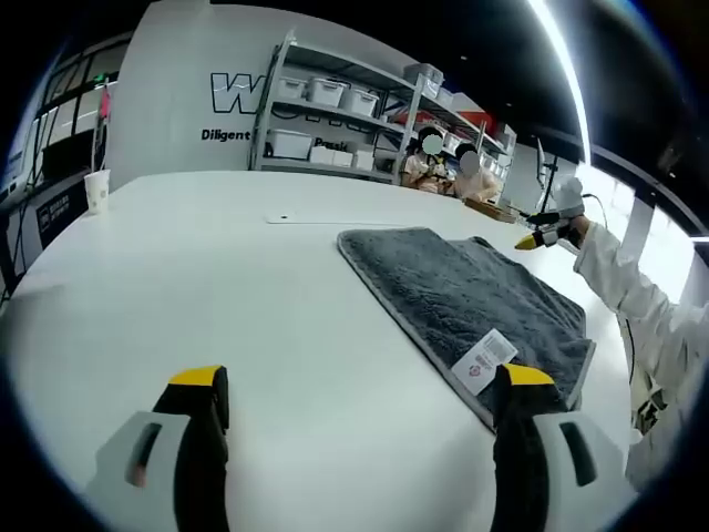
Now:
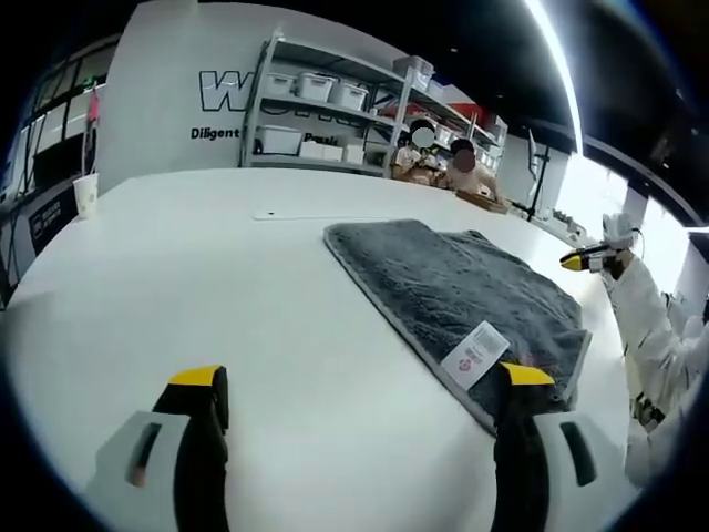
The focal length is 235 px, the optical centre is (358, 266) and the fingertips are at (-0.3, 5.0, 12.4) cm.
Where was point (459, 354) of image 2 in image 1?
[469, 360]
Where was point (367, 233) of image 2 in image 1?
[380, 240]
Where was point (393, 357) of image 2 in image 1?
[402, 361]
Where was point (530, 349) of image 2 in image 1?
[536, 358]
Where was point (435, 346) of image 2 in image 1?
[447, 352]
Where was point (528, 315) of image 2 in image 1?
[536, 324]
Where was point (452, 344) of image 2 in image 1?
[463, 350]
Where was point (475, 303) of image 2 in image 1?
[485, 311]
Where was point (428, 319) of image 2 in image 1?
[439, 326]
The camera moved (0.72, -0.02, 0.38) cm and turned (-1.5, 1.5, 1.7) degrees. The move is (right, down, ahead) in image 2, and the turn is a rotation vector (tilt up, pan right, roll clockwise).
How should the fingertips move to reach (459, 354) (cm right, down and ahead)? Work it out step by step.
Same point in image 1: (469, 360)
Lens distortion: too large to triangulate
Depth by eye ≈ 15.1 cm
Right of the camera ≈ 7.3 cm
Down from the camera ≈ 6.4 cm
From the fingertips = (right, down, depth) - fingertips = (7.3, 6.4, 15.1) - (-0.3, 5.0, 12.4) = (7.6, 1.4, 2.7) cm
Is that point where the fingertips would close? no
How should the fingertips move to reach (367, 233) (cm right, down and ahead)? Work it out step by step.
Same point in image 1: (380, 240)
Lens distortion: small
Without the rotation = (380, 240) rotated by (1.5, -1.5, -1.7) degrees = (373, 233)
Shift in x = 373 - 367 = 6 px, too small to triangulate
Depth by eye ≈ 31.7 cm
Right of the camera = (x - centre x) * depth / focal length = (367 - 358) * 31.7 / 235 = 1.2 cm
Down from the camera = (y - centre y) * depth / focal length = (233 - 266) * 31.7 / 235 = -4.5 cm
From the fingertips = (right, down, depth) - fingertips = (1.2, -4.5, 31.7) - (-0.3, 5.0, 12.4) = (1.5, -9.5, 19.3) cm
Is that point where the fingertips would close? no
